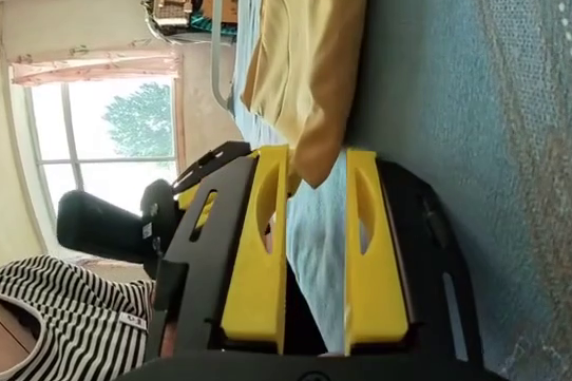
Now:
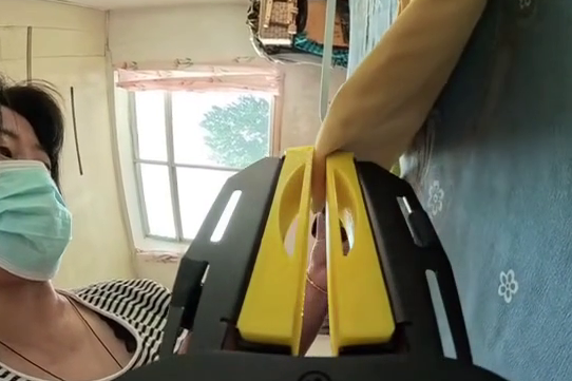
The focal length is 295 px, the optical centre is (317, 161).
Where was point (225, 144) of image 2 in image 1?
[131, 136]
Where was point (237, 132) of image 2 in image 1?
[143, 122]
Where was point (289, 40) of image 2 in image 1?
[185, 19]
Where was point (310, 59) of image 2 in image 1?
[207, 38]
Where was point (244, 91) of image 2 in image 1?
[143, 76]
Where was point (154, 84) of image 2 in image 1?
[50, 77]
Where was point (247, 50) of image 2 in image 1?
[143, 32]
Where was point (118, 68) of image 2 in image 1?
[13, 62]
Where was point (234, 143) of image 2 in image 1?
[141, 134]
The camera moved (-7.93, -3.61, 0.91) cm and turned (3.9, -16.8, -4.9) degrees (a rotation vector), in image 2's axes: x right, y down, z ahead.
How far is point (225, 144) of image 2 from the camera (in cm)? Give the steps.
Same point in image 1: (131, 136)
Lens distortion: too large to triangulate
Depth by eye ≈ 388.2 cm
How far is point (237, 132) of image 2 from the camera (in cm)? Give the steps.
Same point in image 1: (143, 122)
Lens distortion: too large to triangulate
Depth by eye ≈ 380.9 cm
